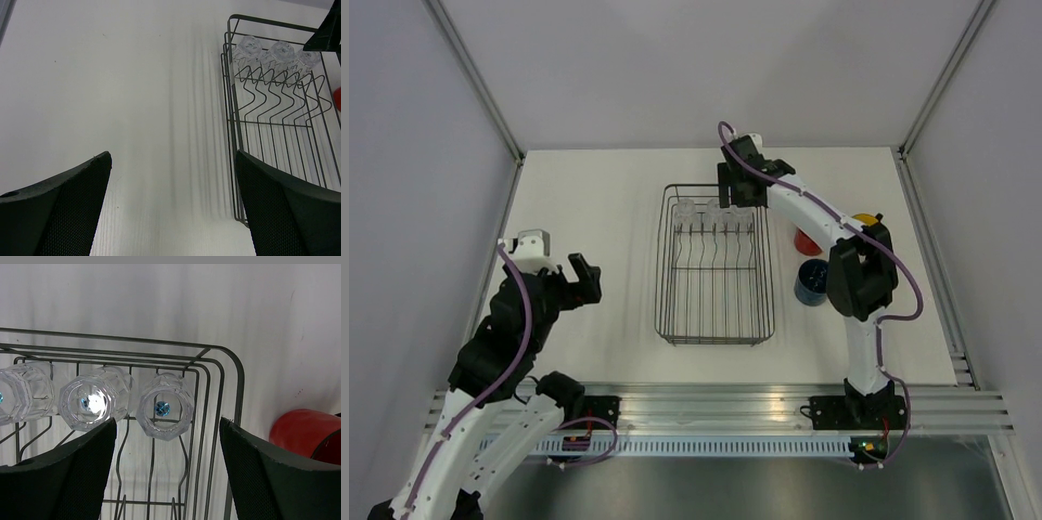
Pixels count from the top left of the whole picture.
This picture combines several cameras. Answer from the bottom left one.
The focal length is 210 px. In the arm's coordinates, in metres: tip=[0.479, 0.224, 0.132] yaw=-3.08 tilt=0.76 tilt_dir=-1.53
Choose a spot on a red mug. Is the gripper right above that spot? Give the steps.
Red mug: at (306, 432)
Going straight down, the gripper lands at: (166, 399)
Error right in the picture ~ 0.144 m
Error up in the picture ~ -0.027 m
Picture right, in the arm's axes = (cos(yaw), sin(yaw)) = (cos(-3.08), sin(-3.08)) = (-0.998, -0.062)
Picture up, in the arm's axes = (-sin(yaw), cos(yaw)) = (0.062, -0.998)
Move = error right * picture right + error up * picture up = 0.144 * (-0.998, -0.062) + (-0.027) * (0.062, -0.998) = (-0.145, 0.018) m
Goal = tip + move = (0.479, 0.224) + (-0.145, 0.018) = (0.334, 0.242) m
Distance to move = sqrt((-0.145)**2 + 0.018**2) = 0.146 m
Lined up (within 0.02 m)? 0.146 >= 0.02, so no
